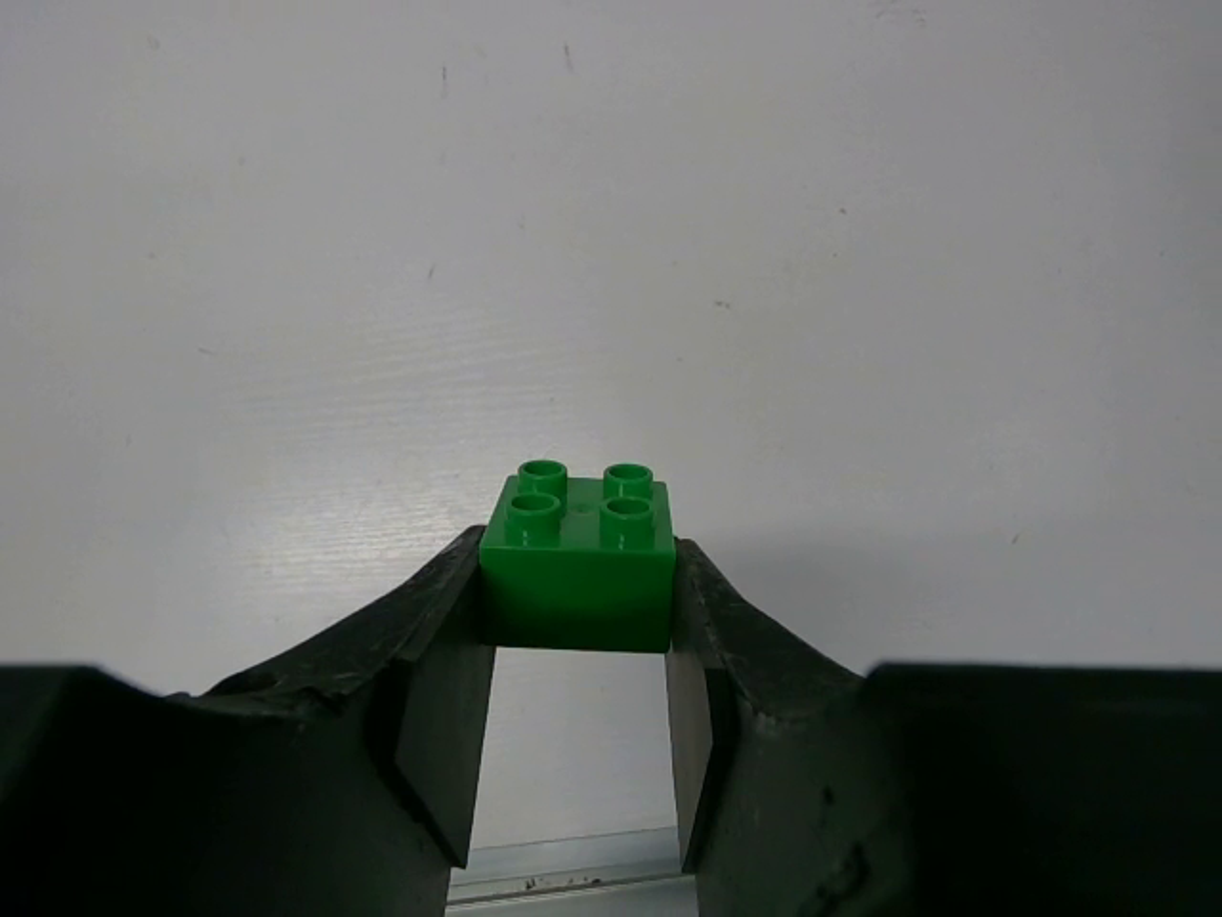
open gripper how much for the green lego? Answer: 1.3 inches
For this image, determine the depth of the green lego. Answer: 4.8 inches
